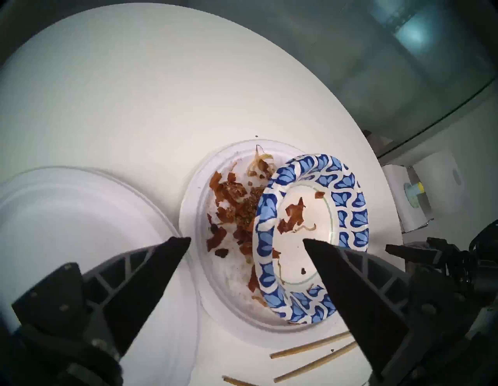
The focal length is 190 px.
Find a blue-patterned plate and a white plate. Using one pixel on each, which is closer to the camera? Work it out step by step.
Blue-patterned plate: at (327, 188), depth ~ 23.9 cm
White plate: at (61, 215), depth ~ 14.7 cm
Depths: 14.7 < 23.9
Closer: white plate
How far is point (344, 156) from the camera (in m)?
0.389
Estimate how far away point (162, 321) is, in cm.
15.3
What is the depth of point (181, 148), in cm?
23.3
